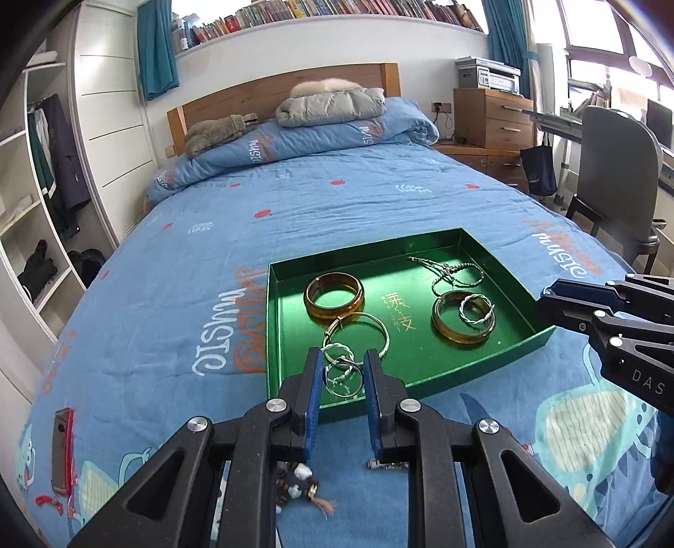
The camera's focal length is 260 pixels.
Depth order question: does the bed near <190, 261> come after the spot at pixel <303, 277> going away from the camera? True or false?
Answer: True.
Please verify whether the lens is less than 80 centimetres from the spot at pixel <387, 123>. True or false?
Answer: False.
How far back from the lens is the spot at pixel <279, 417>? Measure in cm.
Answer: 7.0
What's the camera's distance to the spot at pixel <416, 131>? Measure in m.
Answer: 1.151
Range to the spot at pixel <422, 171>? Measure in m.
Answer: 0.765
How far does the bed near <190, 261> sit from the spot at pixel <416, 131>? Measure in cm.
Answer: 124.5
